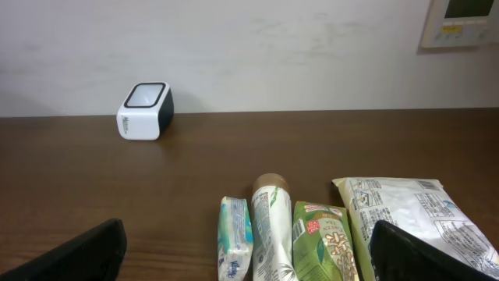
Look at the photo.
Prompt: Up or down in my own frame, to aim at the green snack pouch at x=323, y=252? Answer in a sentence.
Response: In the wrist camera frame, the gripper points at the green snack pouch at x=323, y=252 by going down.

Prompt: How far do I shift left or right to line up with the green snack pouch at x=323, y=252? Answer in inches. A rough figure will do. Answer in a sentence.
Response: The side-to-side move that centers the gripper on the green snack pouch at x=323, y=252 is 3 inches to the right.

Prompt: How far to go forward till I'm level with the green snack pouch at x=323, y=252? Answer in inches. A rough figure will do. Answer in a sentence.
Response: Along where the gripper points, the separation between its tips and the green snack pouch at x=323, y=252 is 4 inches.

